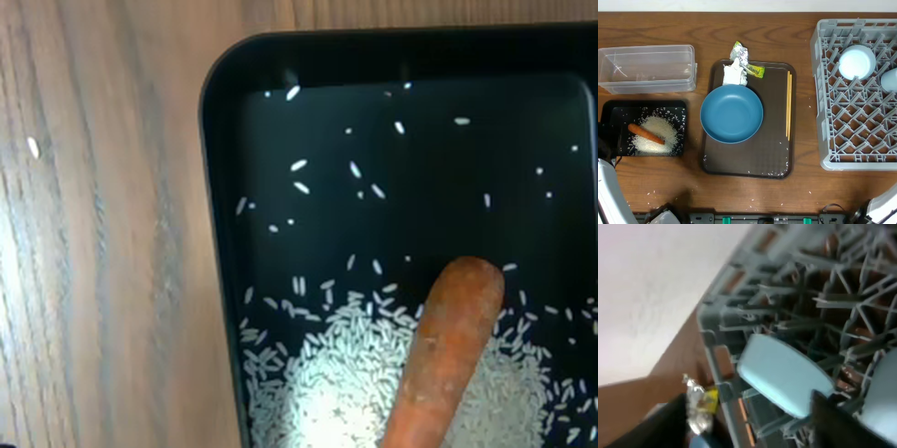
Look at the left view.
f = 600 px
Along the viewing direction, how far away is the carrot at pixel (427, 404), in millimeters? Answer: Estimated at 222 millimeters.
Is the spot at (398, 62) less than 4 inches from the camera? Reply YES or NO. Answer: NO
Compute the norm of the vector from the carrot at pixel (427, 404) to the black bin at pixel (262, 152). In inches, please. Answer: ~4.5 inches
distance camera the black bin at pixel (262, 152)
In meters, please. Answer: The camera is 0.227 meters from the black bin at pixel (262, 152).
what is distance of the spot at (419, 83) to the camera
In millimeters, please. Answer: Around 242 millimeters.
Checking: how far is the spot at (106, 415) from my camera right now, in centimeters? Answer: Depth: 22.0 centimeters.
